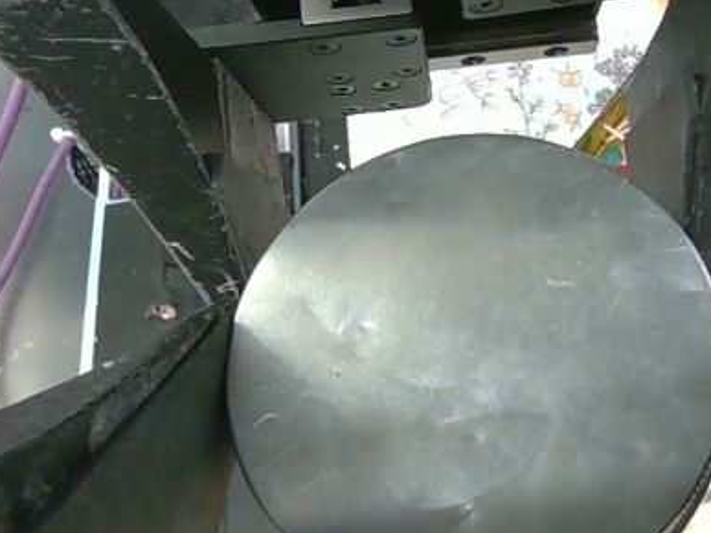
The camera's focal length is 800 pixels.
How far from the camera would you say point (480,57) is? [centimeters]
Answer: About 18.2 centimeters.
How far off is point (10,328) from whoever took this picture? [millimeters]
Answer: About 525 millimeters.
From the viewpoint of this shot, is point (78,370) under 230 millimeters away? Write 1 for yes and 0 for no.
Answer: 0
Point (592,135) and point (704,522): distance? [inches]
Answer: About 8.7 inches.
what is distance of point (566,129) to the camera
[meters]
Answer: About 0.496 meters.
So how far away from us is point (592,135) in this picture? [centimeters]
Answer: About 44.6 centimeters.
